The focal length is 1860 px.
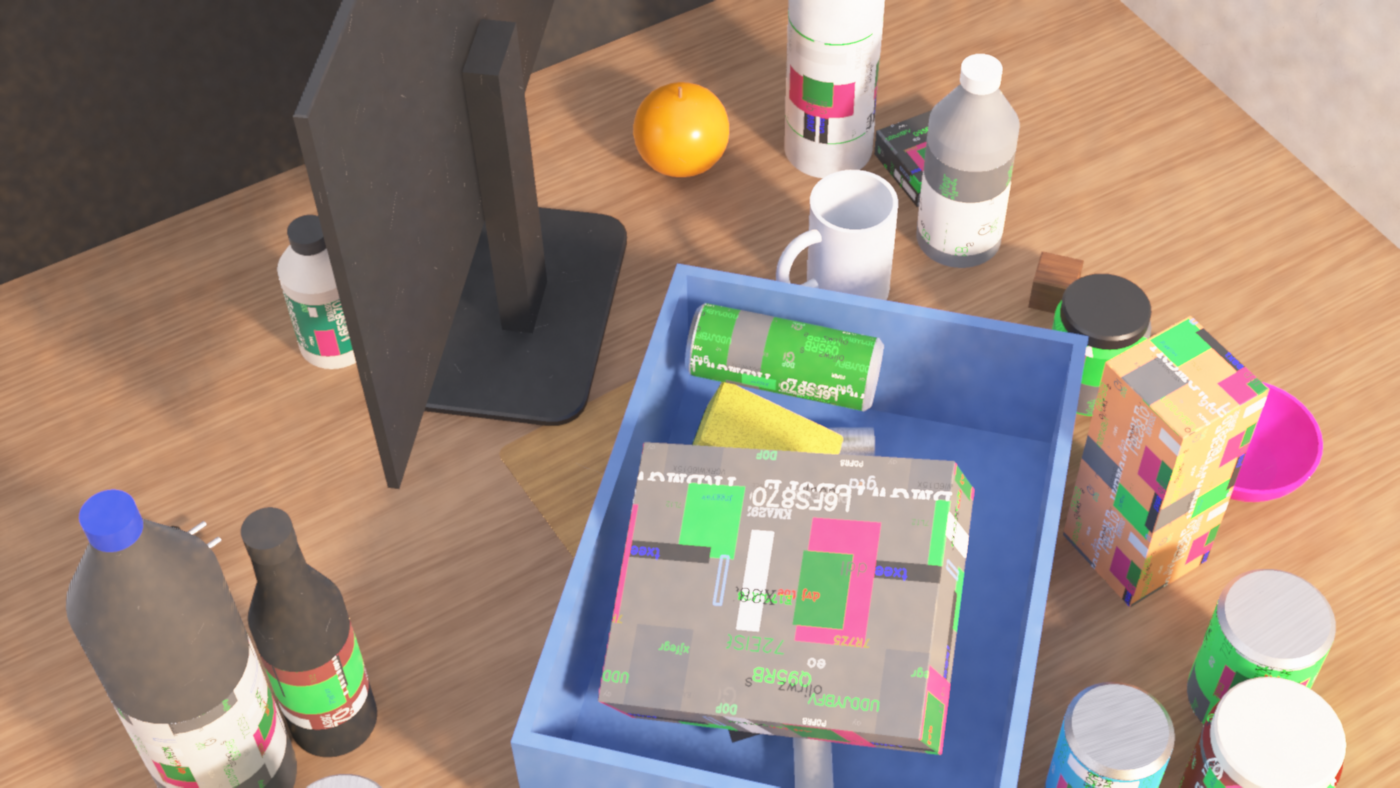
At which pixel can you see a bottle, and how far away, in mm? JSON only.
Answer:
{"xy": [968, 168], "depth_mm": 1426}

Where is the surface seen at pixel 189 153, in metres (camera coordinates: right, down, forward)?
(-0.420, -0.198, 1.529)

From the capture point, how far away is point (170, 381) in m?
1.45

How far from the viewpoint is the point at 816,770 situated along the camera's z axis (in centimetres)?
120.7

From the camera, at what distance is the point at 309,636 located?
113.9 centimetres

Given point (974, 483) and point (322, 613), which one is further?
point (974, 483)

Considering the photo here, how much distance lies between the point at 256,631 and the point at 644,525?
0.25 m

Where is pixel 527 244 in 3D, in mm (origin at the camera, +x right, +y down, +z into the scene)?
(-131, -113, 1406)

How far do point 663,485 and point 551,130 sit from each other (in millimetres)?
525

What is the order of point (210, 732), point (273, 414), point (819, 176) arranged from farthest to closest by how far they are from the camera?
1. point (819, 176)
2. point (273, 414)
3. point (210, 732)

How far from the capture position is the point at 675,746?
1.25 m

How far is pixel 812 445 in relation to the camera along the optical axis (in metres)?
1.32

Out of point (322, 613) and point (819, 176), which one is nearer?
point (322, 613)

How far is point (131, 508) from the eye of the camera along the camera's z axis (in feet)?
3.28

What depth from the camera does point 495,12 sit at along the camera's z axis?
1.33 metres

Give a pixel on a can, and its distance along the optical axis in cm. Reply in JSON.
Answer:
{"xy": [784, 356], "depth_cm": 129.2}

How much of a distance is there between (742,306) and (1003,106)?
0.842 feet

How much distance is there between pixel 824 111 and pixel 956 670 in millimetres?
492

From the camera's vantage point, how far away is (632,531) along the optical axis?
1194 millimetres
